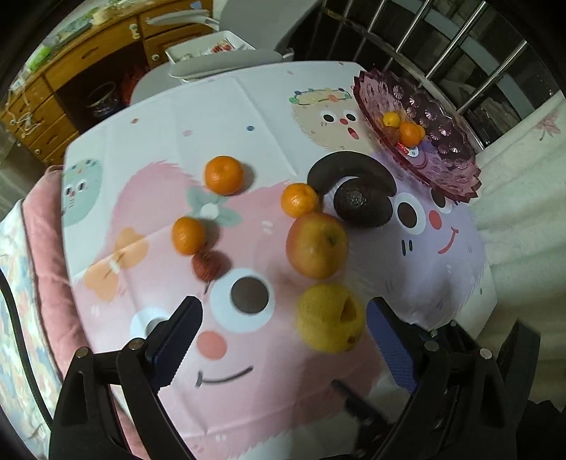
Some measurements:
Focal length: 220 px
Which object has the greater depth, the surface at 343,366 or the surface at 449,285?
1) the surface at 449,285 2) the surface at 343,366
1) the surface at 449,285
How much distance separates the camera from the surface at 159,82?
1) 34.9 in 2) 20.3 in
2) 20.3 in
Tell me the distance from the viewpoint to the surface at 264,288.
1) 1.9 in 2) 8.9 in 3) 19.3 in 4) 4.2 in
2) 8.9 in
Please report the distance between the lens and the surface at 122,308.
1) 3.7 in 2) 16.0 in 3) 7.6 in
3) 7.6 in
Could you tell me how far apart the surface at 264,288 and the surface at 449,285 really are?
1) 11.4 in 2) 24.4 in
1) 11.4 in
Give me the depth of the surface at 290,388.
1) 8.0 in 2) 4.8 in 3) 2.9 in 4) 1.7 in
1) 8.0 in
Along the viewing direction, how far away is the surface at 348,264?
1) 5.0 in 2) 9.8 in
2) 9.8 in
